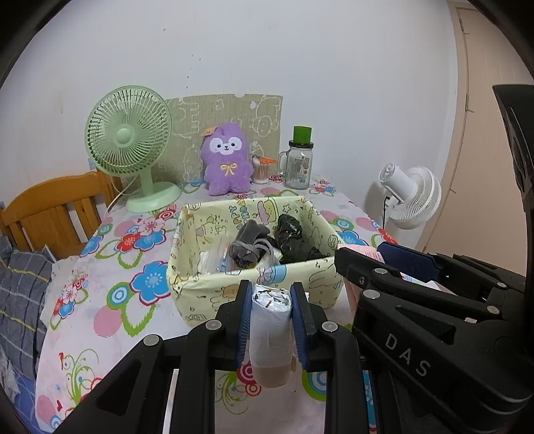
The straight-line distance between the fabric basket near (197, 294) and the white plastic roll near (271, 326) is 0.111 m.
The width of the purple plush toy is 0.124 m.
The white plastic roll near (271, 326) appears at a camera distance of 0.095 m.
Of the fabric basket and the purple plush toy, the camera is farther from the purple plush toy.
